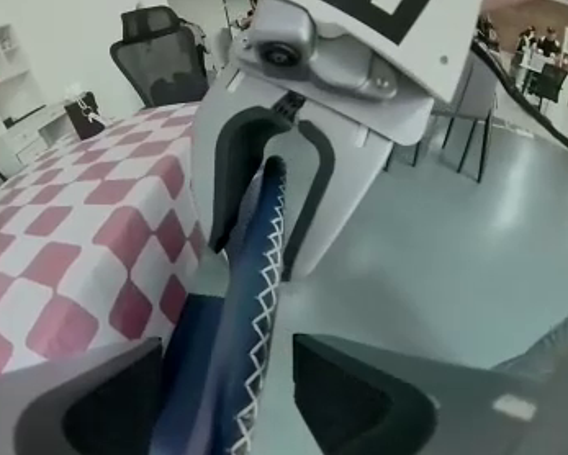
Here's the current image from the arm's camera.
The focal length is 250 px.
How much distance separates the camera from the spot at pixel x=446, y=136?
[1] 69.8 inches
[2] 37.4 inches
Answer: [1] 69.8 inches
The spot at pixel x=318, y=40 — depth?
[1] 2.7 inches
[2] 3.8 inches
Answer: [2] 3.8 inches
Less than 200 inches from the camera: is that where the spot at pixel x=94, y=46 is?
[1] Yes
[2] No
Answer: [1] Yes
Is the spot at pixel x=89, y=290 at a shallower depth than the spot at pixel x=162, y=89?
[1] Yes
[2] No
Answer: [1] Yes
